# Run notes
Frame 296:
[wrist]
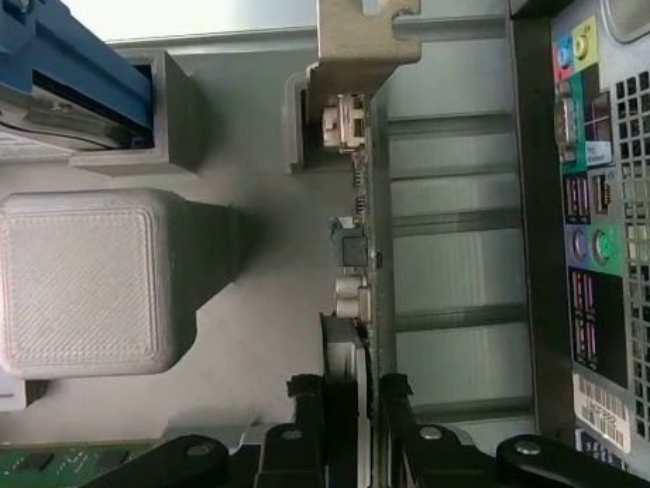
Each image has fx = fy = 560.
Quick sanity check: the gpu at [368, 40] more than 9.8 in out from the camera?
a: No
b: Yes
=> a
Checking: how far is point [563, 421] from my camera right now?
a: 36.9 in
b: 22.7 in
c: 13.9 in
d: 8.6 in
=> d
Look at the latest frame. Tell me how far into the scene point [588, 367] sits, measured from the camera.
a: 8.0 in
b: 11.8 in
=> a
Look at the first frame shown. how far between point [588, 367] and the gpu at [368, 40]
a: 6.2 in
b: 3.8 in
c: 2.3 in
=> a
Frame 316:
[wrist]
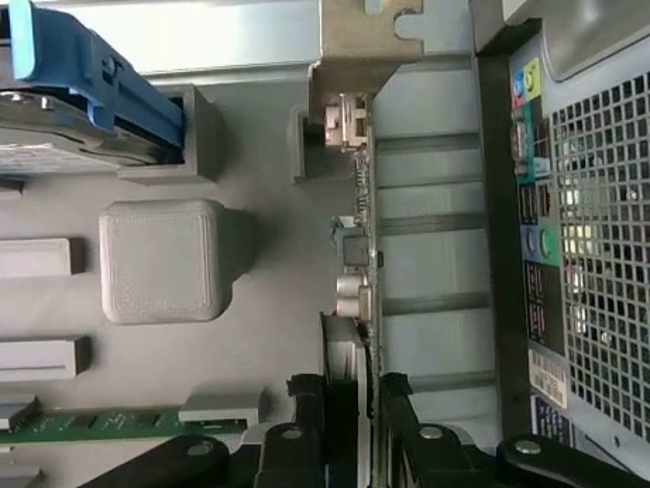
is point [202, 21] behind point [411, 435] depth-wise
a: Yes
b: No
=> a
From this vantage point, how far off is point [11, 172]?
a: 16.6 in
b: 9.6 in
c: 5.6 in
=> b
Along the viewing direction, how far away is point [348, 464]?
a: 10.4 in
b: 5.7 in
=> b
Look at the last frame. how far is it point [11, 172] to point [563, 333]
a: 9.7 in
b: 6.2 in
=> a
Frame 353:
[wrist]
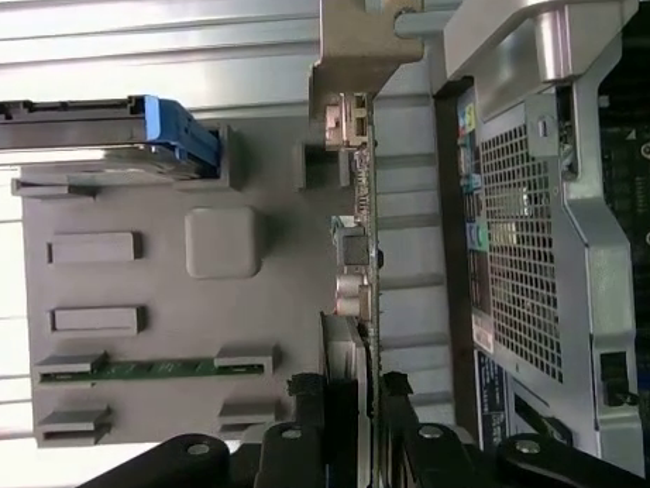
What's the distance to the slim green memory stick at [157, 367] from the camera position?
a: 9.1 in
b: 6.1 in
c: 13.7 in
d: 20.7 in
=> c
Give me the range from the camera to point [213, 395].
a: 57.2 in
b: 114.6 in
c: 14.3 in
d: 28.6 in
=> c
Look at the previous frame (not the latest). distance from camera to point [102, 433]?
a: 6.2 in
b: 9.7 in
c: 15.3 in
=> b
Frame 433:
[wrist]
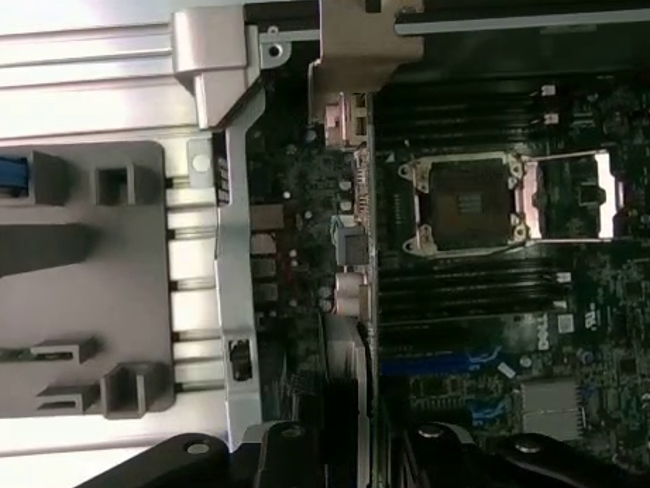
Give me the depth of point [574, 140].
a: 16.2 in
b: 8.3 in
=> a
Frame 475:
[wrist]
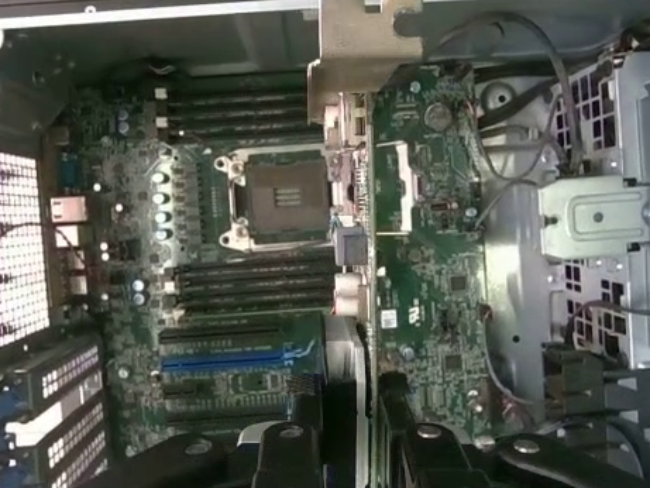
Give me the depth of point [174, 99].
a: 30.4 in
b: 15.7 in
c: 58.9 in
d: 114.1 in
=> b
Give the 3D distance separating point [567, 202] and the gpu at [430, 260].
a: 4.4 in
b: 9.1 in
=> a
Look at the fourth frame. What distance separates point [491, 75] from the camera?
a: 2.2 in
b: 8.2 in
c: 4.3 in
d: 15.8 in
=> d
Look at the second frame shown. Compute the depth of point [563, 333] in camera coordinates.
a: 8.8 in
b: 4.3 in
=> a
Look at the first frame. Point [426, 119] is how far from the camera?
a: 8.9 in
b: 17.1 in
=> a
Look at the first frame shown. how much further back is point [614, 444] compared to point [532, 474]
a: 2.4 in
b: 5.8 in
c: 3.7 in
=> c
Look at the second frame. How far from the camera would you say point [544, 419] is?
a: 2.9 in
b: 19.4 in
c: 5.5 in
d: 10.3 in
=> d
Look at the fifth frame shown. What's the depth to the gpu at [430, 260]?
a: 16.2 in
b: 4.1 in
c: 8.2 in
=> a
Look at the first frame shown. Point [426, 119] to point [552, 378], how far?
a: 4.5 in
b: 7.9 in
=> a
